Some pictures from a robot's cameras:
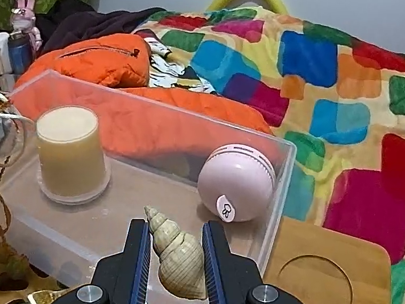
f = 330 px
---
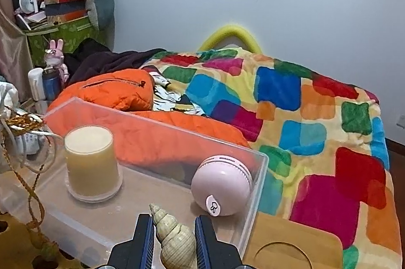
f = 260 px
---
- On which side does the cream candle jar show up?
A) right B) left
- B
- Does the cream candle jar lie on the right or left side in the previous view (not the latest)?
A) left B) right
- A
